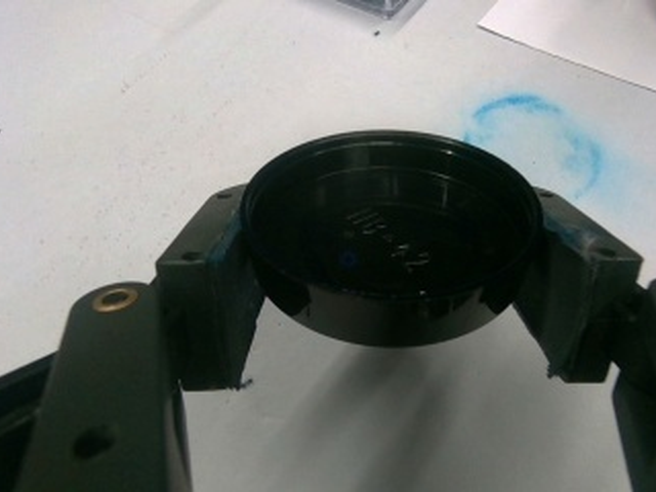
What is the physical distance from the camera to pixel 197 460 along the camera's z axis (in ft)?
0.41

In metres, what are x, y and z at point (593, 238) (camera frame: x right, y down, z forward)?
(0.048, -0.001, 0.076)

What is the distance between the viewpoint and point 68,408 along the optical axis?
0.06 metres

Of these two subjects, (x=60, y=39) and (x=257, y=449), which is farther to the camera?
(x=60, y=39)

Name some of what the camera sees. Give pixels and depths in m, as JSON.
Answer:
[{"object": "white table", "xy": [78, 121], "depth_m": 0.194}, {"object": "black round cap", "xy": [390, 240], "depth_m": 0.101}]

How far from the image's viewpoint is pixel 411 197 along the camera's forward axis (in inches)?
4.21

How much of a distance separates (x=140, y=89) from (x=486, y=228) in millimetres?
165

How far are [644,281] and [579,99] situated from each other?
0.233ft

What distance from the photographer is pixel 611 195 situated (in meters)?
0.14

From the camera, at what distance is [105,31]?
220 mm

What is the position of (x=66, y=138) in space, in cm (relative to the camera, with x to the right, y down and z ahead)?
(-10.8, -4.5, 19.1)

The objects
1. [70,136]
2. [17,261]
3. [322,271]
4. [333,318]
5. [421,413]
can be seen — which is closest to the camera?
[333,318]

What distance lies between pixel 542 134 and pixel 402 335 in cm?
11.2

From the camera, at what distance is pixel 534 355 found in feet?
0.39

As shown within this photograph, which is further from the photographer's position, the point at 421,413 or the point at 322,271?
the point at 421,413

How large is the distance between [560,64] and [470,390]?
0.417 feet

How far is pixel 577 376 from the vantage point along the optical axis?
78mm

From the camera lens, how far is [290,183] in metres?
0.10
